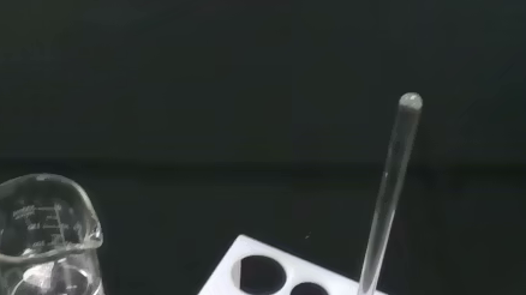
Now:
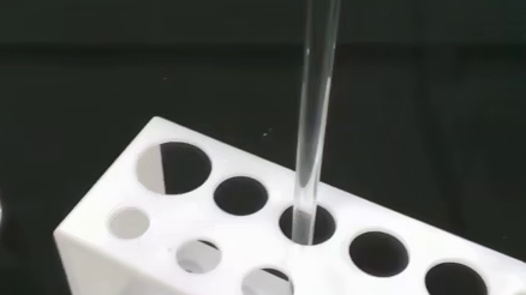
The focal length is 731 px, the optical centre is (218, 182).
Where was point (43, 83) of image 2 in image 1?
[125, 194]
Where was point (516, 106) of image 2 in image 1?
[503, 214]
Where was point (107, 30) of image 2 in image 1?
[172, 149]
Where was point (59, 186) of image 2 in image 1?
[147, 281]
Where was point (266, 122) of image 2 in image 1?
[306, 227]
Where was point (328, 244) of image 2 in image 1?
out of view
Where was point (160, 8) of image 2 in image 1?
[213, 130]
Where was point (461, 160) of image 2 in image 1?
[462, 259]
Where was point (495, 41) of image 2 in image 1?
[484, 160]
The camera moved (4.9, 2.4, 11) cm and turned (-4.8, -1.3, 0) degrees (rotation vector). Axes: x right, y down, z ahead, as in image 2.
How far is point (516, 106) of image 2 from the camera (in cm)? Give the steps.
In image 1: (503, 214)
Lens distortion: small
Without the rotation = (503, 214) rotated by (4.8, 1.3, 0) degrees = (522, 153)
Disparity in y = 153 - 106 = 47 px
Pixels from centre = 153 - 182 = -29 px
Depth = (focal length · move down - pixels from centre · move ahead) / disparity = (731 · 2.4 - (-29) · 11) / 47 = (1754.4 - (-319)) / 47 = 2073.4 / 47 = 44.1 cm
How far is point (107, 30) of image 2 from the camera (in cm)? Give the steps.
In image 1: (172, 149)
Lens distortion: small
Without the rotation = (172, 149) rotated by (4.8, 1.3, 0) degrees = (188, 87)
Disparity in x = 188 - 107 = 81 px
Pixels from centre = 188 - 218 = -30 px
Depth = (focal length · move right - pixels from centre · move ahead) / disparity = (731 · 4.9 - (-30) · 11) / 81 = (3581.9 - (-330)) / 81 = 3911.9 / 81 = 48.3 cm
